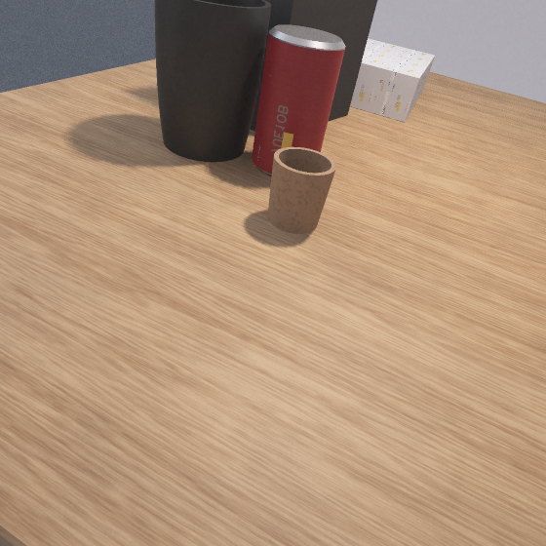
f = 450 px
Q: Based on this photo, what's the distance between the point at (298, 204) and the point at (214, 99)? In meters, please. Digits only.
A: 0.133
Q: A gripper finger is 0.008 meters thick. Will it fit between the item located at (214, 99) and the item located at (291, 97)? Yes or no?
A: no
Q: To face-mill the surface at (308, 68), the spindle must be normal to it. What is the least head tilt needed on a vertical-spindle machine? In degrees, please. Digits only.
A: 90
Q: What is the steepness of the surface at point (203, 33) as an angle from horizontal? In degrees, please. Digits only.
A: 89
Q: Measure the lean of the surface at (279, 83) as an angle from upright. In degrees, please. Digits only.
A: 0
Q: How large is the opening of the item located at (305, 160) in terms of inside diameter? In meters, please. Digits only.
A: 0.041
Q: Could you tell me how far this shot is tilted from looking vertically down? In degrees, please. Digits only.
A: 52
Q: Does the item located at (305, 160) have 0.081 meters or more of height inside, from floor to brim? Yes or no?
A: no
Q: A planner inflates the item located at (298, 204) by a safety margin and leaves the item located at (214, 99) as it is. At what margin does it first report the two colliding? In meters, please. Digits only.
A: 0.083
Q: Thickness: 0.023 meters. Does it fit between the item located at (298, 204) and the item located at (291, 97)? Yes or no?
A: yes
